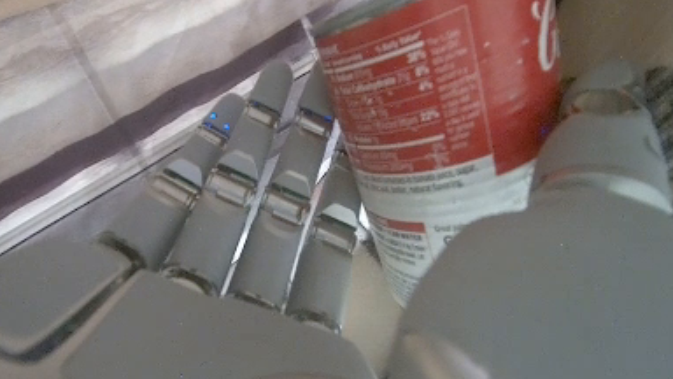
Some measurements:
How far is the spot at [454, 155] from me, looking through this camera?

It's about 10.5 centimeters away.

Say how far the spot at [230, 23] is from the spot at [502, 95].

My estimate is 52.8 centimeters.

Determine whether the spot at [230, 23] is positioned at a distance of less than 39 centimeters from the camera.

Nope.

Work out how far the spot at [174, 150] is from the camera's viewpoint.

Estimated at 51.1 centimeters.

